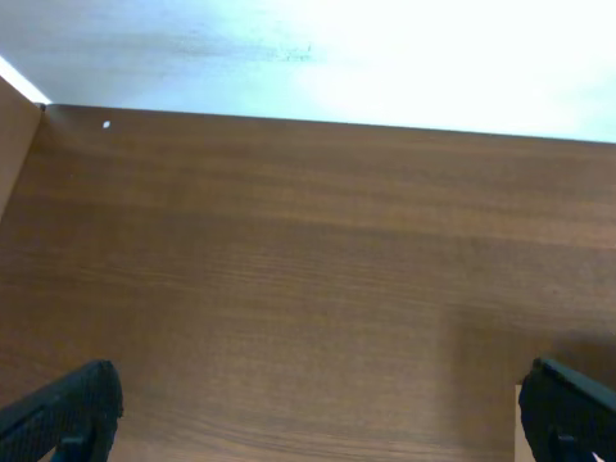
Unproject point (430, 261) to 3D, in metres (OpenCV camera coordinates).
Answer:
(0.152, 0.037, 0.508)

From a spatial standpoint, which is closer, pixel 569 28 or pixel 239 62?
pixel 569 28

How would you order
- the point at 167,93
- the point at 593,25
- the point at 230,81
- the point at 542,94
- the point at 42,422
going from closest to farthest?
1. the point at 42,422
2. the point at 593,25
3. the point at 542,94
4. the point at 230,81
5. the point at 167,93

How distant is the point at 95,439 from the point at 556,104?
55.7 cm

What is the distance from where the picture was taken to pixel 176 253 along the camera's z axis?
21.40 inches

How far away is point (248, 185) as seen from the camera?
56.7cm

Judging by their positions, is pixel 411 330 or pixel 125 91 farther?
pixel 125 91

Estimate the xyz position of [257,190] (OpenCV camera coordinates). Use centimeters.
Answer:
(-6.7, -5.4, 56.2)

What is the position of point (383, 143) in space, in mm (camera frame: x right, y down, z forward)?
(104, -121, 568)

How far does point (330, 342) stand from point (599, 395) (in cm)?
43.1

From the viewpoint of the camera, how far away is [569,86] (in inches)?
17.75

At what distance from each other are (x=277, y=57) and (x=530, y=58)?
0.27 meters

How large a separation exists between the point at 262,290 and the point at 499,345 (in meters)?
0.29

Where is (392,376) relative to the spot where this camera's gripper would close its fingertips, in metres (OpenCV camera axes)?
(0.092, 0.131, 0.372)

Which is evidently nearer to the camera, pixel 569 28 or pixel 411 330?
pixel 569 28

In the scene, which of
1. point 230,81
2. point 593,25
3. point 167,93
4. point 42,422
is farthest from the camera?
point 167,93

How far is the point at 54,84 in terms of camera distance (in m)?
0.60

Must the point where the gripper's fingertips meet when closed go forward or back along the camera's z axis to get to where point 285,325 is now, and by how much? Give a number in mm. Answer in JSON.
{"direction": "forward", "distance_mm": 404}

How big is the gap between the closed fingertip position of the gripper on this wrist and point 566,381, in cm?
5.0

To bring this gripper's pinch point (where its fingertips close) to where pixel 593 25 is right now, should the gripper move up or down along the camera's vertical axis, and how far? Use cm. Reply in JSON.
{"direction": "up", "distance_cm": 22.6}

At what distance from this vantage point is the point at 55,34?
19.61 inches

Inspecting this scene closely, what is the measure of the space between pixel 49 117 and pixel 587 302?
777 mm

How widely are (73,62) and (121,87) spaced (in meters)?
0.06

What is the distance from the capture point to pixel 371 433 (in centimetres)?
45.0

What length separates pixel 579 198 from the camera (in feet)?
1.69

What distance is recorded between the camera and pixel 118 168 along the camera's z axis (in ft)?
1.95

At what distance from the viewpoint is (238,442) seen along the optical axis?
0.46m
